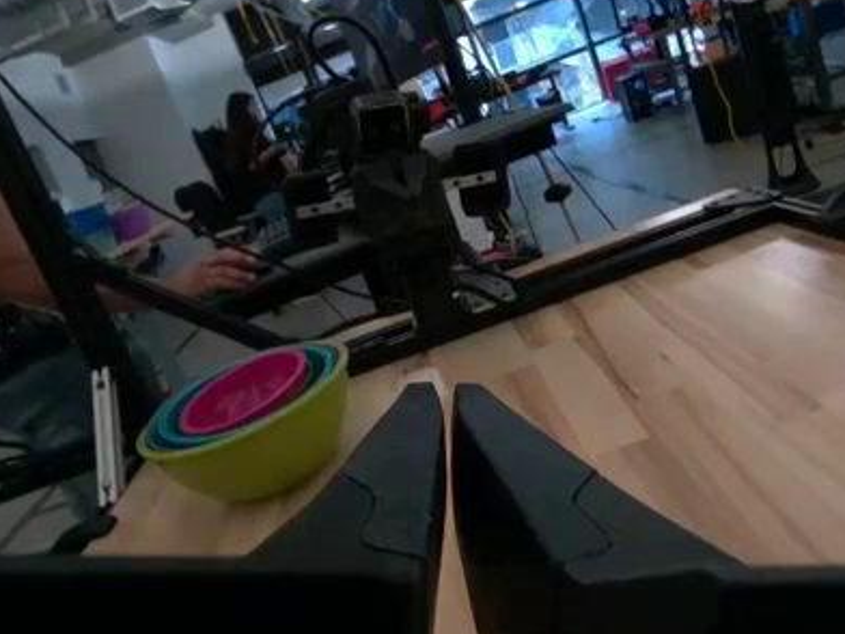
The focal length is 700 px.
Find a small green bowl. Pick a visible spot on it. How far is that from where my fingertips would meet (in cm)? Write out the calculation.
Where the fingertips would meet: pixel (443, 409), depth ≈ 10.9 cm
Small green bowl: pixel (270, 456), depth ≈ 52.4 cm
Ahead = object depth − fingertip depth = 52.4 − 10.9 = 41.5 cm
Right of the fingertips ≈ -8.9 cm
Down from the fingertips ≈ 10.6 cm
Distance = √(ahead² + right² + down²) = √(41.5² + (-8.9)² + 10.6²) = 43.7 cm
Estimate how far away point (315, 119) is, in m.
0.644
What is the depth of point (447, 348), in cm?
73.7
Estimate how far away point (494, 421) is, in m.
0.089
